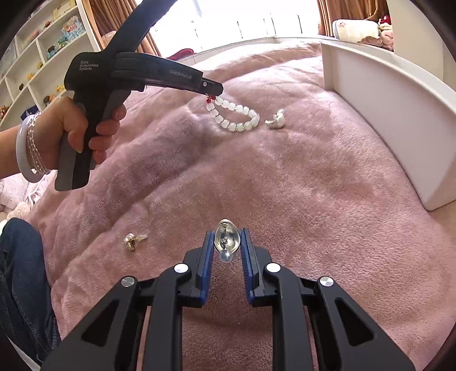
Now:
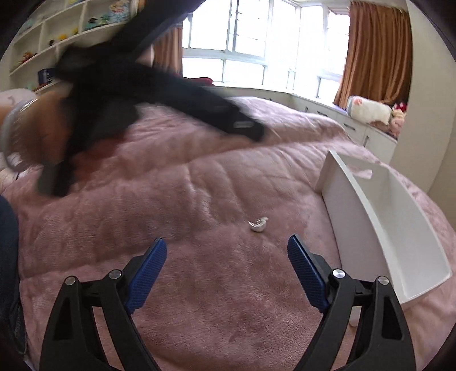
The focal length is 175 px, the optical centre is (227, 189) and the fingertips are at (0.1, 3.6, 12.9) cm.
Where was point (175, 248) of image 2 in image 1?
[189, 171]
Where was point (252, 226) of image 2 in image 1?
[270, 123]
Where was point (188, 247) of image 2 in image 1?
[203, 164]
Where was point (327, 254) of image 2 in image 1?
[365, 133]
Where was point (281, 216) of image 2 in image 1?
[299, 109]
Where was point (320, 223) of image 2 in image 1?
[344, 109]
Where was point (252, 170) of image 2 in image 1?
[254, 83]
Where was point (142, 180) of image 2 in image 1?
[144, 133]
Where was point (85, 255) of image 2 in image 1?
[98, 223]
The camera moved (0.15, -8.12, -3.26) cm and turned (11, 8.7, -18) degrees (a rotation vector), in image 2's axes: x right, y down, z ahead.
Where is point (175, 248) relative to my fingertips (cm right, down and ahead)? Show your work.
Same point in image 1: (189, 171)
Lens distortion: too large to triangulate
Depth ≈ 22.3 cm
Right of the camera ≈ -7.1 cm
Down from the camera ≈ 8.0 cm
From the fingertips = (right, down, depth) - fingertips = (-7.1, 8.0, 22.3) - (0.1, 3.6, 12.9) = (-7.2, 4.4, 9.4) cm
Between the fingers? no
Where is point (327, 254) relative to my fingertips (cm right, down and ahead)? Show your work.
Same point in image 1: (365, 133)
Lens distortion: too large to triangulate
Depth ≈ 22.0 cm
Right of the camera ≈ 15.0 cm
Down from the camera ≈ 9.8 cm
From the fingertips = (right, down, depth) - fingertips = (15.0, 9.8, 22.0) - (0.1, 3.6, 12.9) = (14.9, 6.2, 9.1) cm
Between the fingers? no
